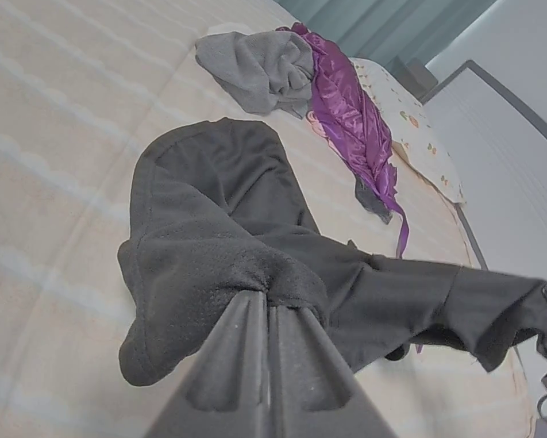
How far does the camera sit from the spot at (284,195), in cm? From the look of it, the spot at (284,195) is 35.1cm from the camera.
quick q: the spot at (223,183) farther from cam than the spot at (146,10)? No.
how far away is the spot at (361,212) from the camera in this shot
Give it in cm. The spot at (361,212) has a depth from the camera of 51.7cm.
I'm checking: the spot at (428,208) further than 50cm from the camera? Yes.
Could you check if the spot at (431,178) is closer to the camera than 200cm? Yes.
